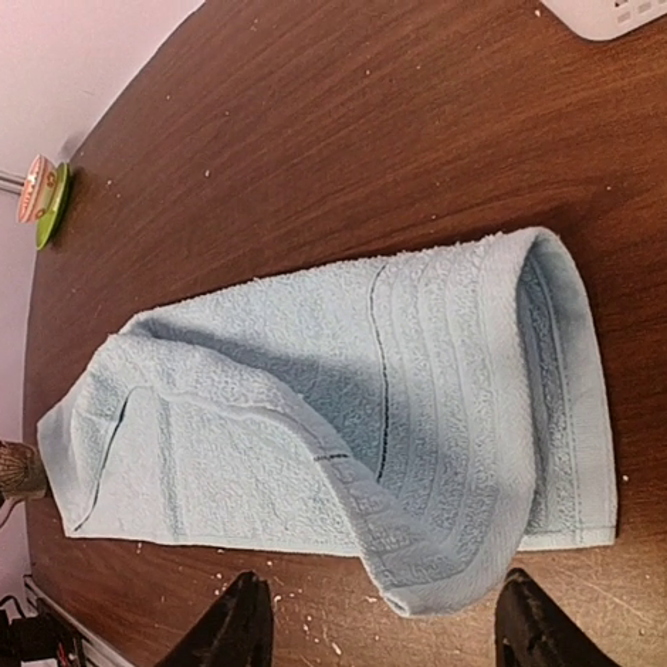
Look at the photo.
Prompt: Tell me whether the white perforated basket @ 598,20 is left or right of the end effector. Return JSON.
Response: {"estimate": "right"}

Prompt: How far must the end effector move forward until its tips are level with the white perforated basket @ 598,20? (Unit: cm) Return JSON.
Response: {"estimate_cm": 14.1}

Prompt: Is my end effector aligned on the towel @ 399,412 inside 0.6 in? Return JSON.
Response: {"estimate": false}

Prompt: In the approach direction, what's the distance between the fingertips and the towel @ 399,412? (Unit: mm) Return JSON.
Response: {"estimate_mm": 111}

